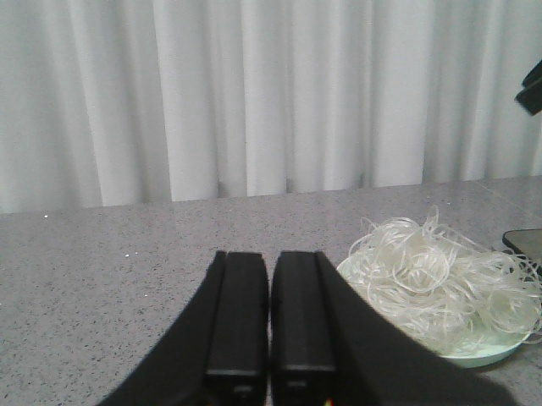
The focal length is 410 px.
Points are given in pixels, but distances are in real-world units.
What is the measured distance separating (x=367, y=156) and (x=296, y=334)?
2.353ft

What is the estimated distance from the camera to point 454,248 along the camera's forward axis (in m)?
0.38

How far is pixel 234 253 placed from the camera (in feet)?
0.35

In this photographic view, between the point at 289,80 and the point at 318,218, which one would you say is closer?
the point at 318,218

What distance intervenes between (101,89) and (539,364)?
65.6 cm

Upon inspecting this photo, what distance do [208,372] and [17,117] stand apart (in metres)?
0.74

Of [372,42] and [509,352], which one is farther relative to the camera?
[372,42]

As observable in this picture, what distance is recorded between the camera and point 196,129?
703 millimetres

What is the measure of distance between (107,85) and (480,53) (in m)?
0.61

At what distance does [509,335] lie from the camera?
1.161 feet

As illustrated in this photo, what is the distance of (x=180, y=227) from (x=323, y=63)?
1.155 feet

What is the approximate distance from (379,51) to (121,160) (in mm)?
476

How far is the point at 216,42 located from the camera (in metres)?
0.68

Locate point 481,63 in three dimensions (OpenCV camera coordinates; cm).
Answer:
(35.0, -20.3, 69.9)

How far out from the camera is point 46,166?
71.7 centimetres

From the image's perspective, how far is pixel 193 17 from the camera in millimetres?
648

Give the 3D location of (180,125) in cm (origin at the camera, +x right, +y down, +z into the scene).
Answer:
(-15.0, -9.7, 68.8)

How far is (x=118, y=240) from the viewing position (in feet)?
1.95

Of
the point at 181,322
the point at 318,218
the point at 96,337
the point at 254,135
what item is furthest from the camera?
the point at 254,135

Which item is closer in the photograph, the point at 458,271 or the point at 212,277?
the point at 212,277

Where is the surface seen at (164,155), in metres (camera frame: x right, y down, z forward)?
(-0.188, -0.051, 0.732)

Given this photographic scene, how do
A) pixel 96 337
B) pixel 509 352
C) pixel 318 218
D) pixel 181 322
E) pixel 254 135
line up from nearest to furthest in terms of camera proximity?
pixel 181 322 → pixel 509 352 → pixel 96 337 → pixel 318 218 → pixel 254 135

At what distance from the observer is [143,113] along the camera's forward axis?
0.72 metres
